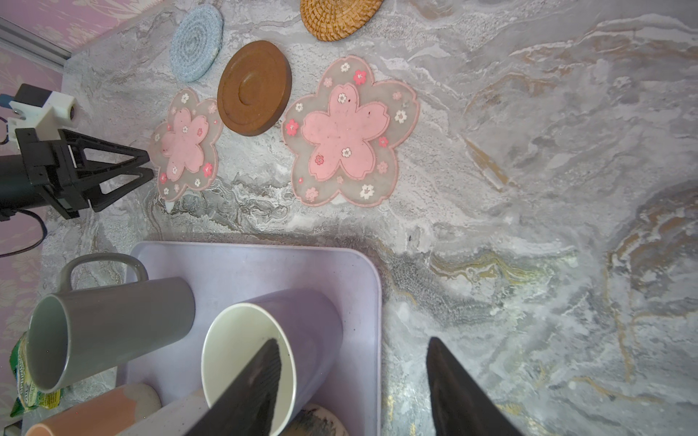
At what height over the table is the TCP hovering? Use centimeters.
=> 13.8 centimeters
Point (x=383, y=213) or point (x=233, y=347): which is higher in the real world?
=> Point (x=233, y=347)
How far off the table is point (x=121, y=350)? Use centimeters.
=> 7.8 centimeters
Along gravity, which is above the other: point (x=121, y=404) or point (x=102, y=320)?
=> Point (x=102, y=320)
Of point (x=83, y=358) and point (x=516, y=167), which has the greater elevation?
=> Point (x=83, y=358)
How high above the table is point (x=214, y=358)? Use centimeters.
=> 8.3 centimeters
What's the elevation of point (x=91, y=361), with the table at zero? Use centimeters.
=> 10.1 centimeters
